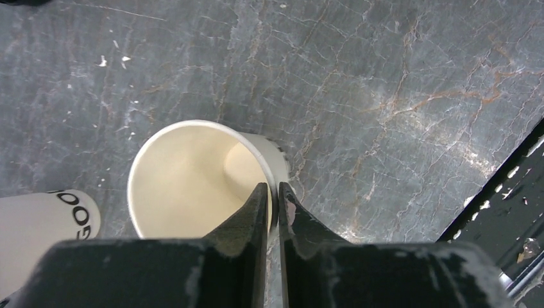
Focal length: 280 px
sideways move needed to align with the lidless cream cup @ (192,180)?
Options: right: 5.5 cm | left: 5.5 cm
left: 5.5 cm
